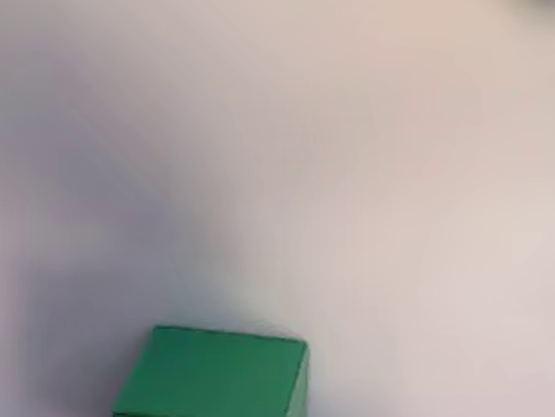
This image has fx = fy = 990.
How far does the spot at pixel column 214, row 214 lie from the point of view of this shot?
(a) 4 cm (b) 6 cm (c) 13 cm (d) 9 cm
c
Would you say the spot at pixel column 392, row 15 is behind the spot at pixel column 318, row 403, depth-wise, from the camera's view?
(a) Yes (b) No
b
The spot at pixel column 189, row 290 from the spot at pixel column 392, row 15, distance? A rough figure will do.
5 cm.
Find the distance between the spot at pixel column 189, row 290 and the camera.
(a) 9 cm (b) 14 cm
b
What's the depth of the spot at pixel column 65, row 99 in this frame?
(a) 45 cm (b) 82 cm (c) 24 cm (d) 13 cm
d
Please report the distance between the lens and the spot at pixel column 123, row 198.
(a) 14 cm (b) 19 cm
a
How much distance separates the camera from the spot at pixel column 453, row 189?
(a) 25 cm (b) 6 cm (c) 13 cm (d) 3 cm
c
